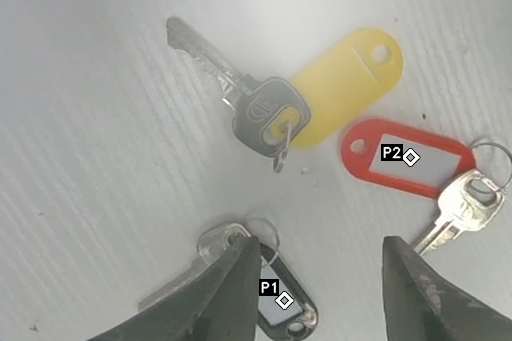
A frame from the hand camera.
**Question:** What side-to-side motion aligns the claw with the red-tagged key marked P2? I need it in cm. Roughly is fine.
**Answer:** 3 cm right

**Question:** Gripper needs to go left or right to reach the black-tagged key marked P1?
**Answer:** left

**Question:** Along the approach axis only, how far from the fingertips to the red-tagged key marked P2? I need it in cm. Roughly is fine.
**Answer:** 4 cm

